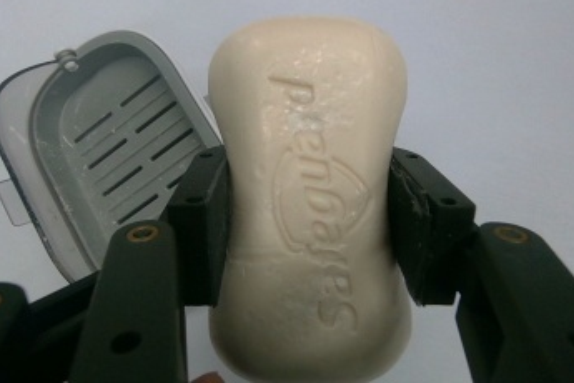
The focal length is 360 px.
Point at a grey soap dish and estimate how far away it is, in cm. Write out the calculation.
Position in the image: (100, 120)
Endpoints: (18, 192), (193, 95)
Apparent size = √((193 − 18)² + (192 − 95)²) = 200 px
Actual size ≈ 9.1 cm
Distance = focal length × actual size / apparent size = 360 × 9.1 / 200 = 16.4 cm
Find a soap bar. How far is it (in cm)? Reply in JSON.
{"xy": [310, 315], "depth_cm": 8.4}
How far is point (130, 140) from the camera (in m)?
0.18
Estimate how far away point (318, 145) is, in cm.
8.6
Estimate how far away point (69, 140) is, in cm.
18.3
